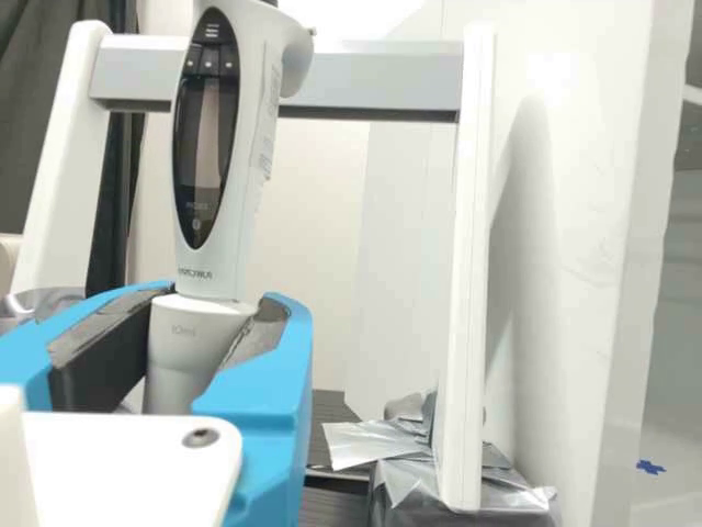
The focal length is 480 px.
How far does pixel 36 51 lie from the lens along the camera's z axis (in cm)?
103.1

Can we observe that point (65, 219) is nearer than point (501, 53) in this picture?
Yes

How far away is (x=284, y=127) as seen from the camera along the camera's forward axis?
44.85 inches

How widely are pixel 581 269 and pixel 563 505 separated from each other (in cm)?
13.9

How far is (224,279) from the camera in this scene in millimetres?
123

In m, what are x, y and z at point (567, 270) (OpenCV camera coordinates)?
(0.129, 0.005, 0.292)

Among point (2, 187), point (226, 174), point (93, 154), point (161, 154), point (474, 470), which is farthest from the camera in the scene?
point (161, 154)

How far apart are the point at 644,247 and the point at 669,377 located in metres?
0.331

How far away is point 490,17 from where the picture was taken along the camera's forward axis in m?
0.374

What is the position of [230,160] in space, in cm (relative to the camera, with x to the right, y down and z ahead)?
(-3.1, -2.5, 11.8)

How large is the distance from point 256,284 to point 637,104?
99.5 centimetres

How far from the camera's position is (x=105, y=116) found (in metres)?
0.350

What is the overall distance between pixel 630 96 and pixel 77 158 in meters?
0.344

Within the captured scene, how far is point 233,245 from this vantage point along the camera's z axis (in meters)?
0.123

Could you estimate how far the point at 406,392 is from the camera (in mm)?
439

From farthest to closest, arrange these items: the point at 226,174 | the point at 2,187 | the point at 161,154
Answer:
1. the point at 161,154
2. the point at 2,187
3. the point at 226,174

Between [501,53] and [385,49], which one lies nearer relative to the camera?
[385,49]

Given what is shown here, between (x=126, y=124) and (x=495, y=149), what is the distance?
105.2cm

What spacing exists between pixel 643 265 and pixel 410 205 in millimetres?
231

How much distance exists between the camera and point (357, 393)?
0.550m

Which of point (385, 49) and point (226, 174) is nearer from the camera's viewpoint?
point (226, 174)

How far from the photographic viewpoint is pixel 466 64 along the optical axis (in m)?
0.304

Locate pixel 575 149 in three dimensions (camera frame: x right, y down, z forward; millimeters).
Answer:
(133, -69, 293)
